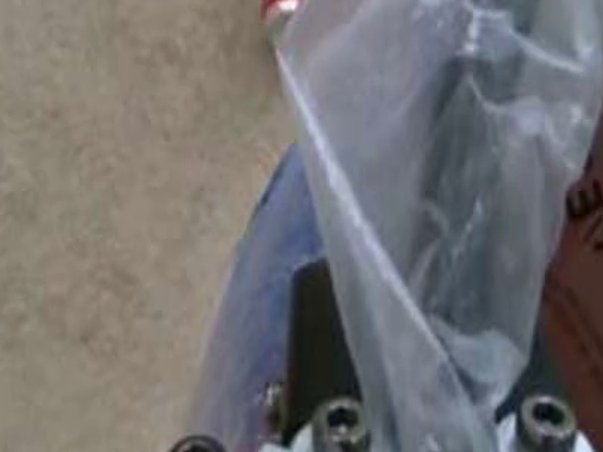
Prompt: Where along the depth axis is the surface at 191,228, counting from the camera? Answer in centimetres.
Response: Its depth is about 49.0 centimetres.

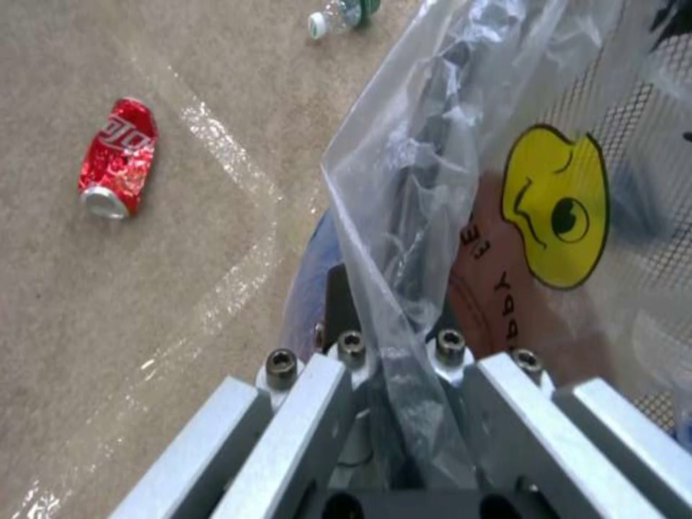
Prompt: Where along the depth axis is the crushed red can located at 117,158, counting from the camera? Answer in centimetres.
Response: Its depth is about 48.1 centimetres.

